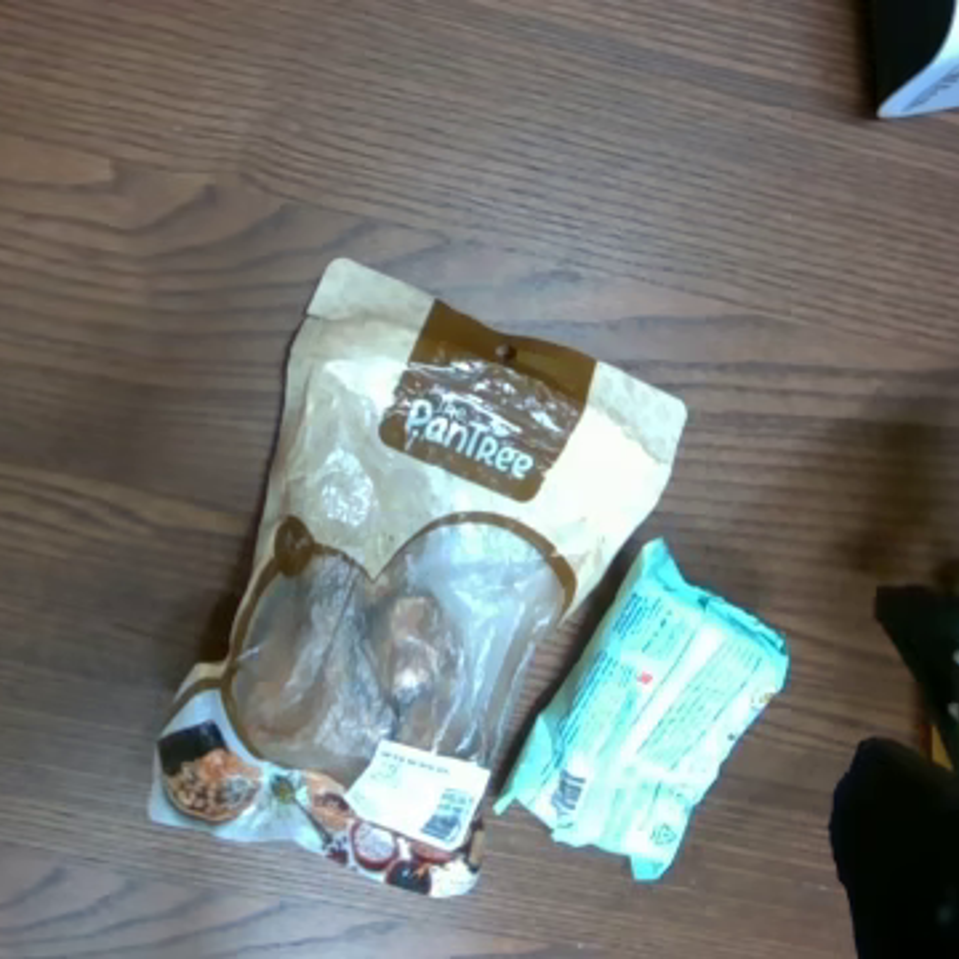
A ruler laid along the teal packet would read about 118 mm.
The teal packet is roughly 73 mm across.
The straight-line distance between the brown snack pouch near (430, 600) and the teal packet near (653, 707) is 99 mm.
